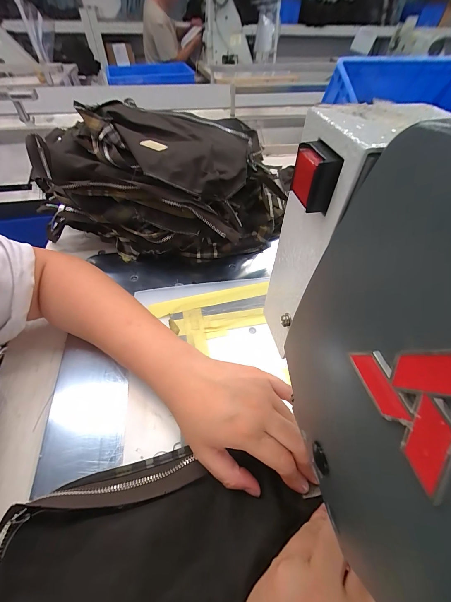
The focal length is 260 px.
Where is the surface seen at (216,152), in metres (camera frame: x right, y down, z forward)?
(-0.012, -0.201, 0.348)

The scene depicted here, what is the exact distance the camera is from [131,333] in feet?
0.801

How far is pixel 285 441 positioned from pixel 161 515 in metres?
0.113

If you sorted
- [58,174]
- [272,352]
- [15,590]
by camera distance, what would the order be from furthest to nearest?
[58,174] > [272,352] > [15,590]

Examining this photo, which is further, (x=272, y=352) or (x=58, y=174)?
(x=58, y=174)

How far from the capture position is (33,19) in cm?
132.5

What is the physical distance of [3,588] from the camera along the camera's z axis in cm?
17.5

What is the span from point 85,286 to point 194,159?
20.7 centimetres

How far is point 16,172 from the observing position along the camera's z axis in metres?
0.882

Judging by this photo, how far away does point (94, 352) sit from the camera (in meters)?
0.299

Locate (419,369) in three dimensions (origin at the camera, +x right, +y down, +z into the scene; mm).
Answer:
(45, 16, 60)

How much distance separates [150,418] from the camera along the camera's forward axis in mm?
259

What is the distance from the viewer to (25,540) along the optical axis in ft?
0.629

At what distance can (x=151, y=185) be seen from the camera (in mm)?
330

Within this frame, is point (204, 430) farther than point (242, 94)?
No

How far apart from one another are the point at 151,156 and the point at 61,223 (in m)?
0.185

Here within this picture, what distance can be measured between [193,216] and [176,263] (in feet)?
0.306

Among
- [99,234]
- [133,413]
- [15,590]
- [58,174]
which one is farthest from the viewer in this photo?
[99,234]

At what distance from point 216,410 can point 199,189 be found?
0.840 ft

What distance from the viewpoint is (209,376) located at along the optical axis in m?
0.225

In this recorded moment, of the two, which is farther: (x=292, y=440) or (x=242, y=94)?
(x=242, y=94)

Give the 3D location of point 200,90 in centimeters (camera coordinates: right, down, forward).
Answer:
(-10.7, -91.8, 112.4)

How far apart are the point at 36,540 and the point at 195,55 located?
2607 millimetres
